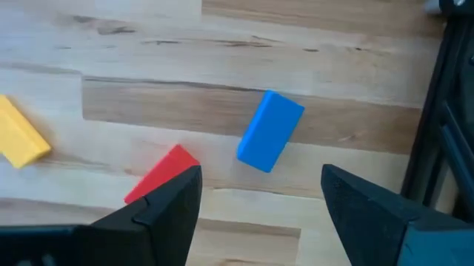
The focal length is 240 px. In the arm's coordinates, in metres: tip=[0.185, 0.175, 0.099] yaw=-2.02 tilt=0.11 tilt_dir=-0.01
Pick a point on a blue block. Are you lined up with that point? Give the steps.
Blue block: at (278, 113)
Spot straight below the gripper: (258, 130)
Error right in the picture ≈ 0.015 m
Error up in the picture ≈ 0.013 m
Picture right, in the arm's axes = (cos(yaw), sin(yaw)) = (cos(-2.02), sin(-2.02)) = (-0.434, -0.901)
Picture up, in the arm's axes = (-sin(yaw), cos(yaw)) = (0.901, -0.434)
Move = error right · picture right + error up · picture up = 0.015 · (-0.434, -0.901) + 0.013 · (0.901, -0.434) = (0.005, -0.019) m
Target = tip + move = (0.185, 0.175) + (0.005, -0.019) = (0.190, 0.156) m
Distance to move = √(0.005² + (-0.019)²) = 0.01965 m
Lined up (within 0.02 m)? 0.01965 < 0.02, so yes
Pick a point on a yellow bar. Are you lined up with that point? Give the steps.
Yellow bar: at (24, 146)
Spot straight below the gripper: (258, 130)
Error right in the picture ≈ -0.208 m
Error up in the picture ≈ -0.022 m
Picture right, in the arm's axes = (cos(yaw), sin(yaw)) = (cos(-2.02), sin(-2.02)) = (-0.434, -0.901)
Picture up, in the arm's axes = (-sin(yaw), cos(yaw)) = (0.901, -0.434)
Move = error right · picture right + error up · picture up = -0.208 · (-0.434, -0.901) + (-0.022) · (0.901, -0.434) = (0.070, 0.197) m
Target = tip + move = (0.185, 0.175) + (0.070, 0.197) = (0.255, 0.372) m
Distance to move = √(0.070² + 0.197²) = 0.209 m
Lined up (within 0.02 m)? 0.209 ≥ 0.02, so no
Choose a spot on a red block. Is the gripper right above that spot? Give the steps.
Red block: at (178, 159)
Spot straight below the gripper: (258, 130)
Error right in the picture ≈ -0.071 m
Error up in the picture ≈ -0.033 m
Picture right, in the arm's axes = (cos(yaw), sin(yaw)) = (cos(-2.02), sin(-2.02)) = (-0.434, -0.901)
Picture up, in the arm's axes = (-sin(yaw), cos(yaw)) = (0.901, -0.434)
Move = error right · picture right + error up · picture up = -0.071 · (-0.434, -0.901) + (-0.033) · (0.901, -0.434) = (0.001, 0.078) m
Target = tip + move = (0.185, 0.175) + (0.001, 0.078) = (0.186, 0.253) m
Distance to move = √(0.001² + 0.078²) = 0.078 m
Lined up (within 0.02 m)? 0.078 ≥ 0.02, so no
